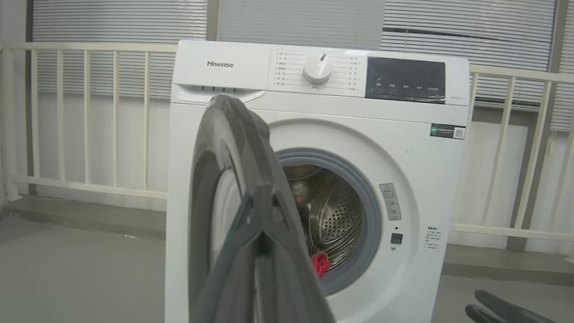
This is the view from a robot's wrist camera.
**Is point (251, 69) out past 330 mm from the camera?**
yes

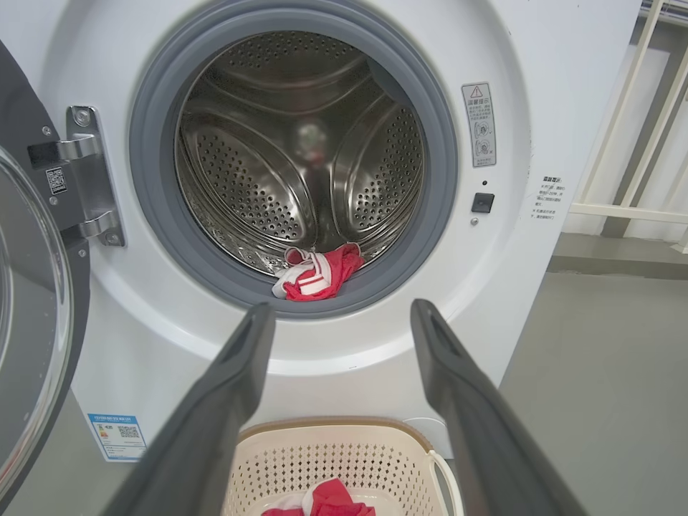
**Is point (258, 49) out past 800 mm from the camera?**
no

